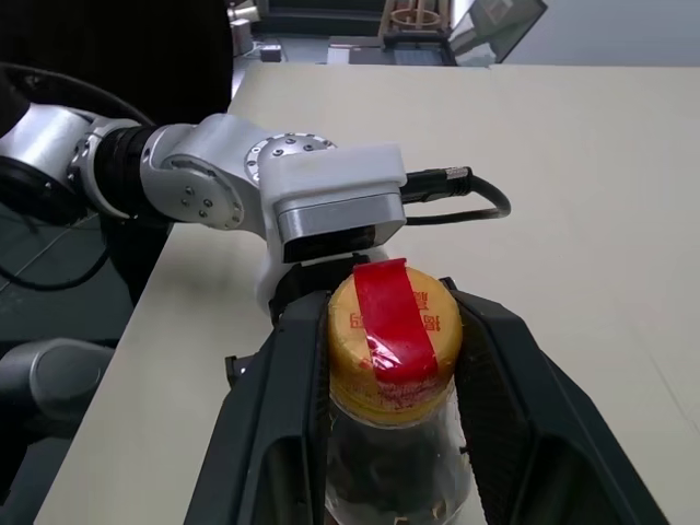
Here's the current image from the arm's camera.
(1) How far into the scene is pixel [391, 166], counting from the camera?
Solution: 14.8 centimetres.
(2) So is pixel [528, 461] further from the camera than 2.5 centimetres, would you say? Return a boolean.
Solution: True
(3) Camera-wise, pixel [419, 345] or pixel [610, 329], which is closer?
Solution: Pixel [419, 345].
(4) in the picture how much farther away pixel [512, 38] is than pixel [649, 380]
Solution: 59.8 centimetres.
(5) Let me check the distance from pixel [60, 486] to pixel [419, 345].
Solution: 27.2 centimetres.
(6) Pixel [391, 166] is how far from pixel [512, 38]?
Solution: 93.5 centimetres.
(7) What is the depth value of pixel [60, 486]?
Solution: 24.9 centimetres.
